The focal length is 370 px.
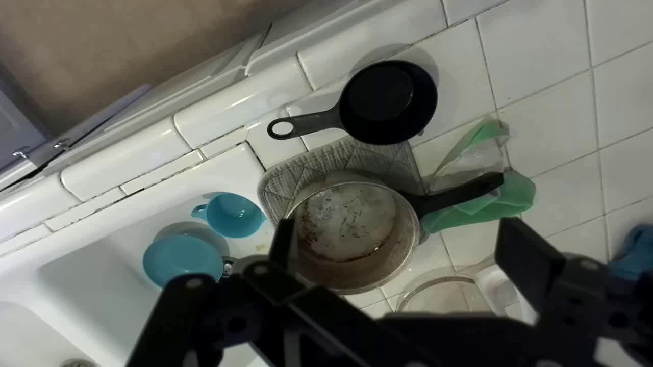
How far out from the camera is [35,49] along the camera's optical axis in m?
1.231

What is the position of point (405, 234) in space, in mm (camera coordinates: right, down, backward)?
(96, 62, -471)

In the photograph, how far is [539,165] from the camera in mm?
483

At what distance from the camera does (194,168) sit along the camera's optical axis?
445mm

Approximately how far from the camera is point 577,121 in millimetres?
457

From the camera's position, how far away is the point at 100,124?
868 mm

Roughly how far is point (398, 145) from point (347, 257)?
0.563 feet

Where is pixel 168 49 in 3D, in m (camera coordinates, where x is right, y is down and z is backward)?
(-0.540, -0.461, -1.259)

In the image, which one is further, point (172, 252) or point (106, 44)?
point (106, 44)

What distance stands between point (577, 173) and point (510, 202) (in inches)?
4.75

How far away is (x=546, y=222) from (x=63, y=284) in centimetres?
72.0

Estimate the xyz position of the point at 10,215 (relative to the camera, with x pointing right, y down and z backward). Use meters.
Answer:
(-0.387, 0.036, -0.456)

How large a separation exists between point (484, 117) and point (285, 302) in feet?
1.371

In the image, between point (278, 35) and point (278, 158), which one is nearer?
point (278, 158)

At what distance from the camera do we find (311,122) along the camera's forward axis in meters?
0.386

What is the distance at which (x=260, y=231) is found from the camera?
2.221 feet

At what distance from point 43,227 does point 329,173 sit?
1.198 ft

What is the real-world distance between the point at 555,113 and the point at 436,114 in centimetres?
14.7

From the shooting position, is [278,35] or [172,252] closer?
[278,35]

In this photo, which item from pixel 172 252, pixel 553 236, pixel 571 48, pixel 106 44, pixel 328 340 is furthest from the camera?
pixel 106 44

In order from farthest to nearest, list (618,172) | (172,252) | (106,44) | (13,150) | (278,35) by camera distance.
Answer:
(106,44)
(13,150)
(172,252)
(278,35)
(618,172)

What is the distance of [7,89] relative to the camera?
1.224 meters

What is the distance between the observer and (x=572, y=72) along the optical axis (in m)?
0.427
